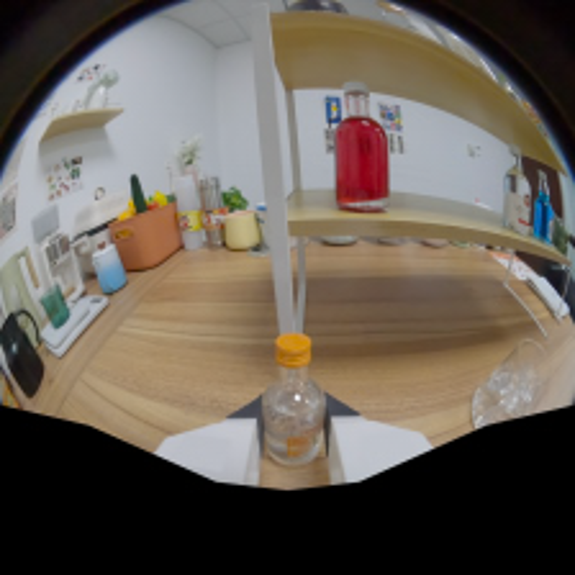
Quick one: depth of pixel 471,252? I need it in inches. 19.0 inches.
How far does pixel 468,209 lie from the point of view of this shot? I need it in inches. 7.7 inches.
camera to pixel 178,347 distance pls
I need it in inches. 10.4 inches.
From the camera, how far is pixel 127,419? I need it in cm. 15.8 centimeters.
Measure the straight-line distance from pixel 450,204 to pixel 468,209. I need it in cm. 2.7 centimeters.
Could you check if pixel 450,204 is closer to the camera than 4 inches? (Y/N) N.
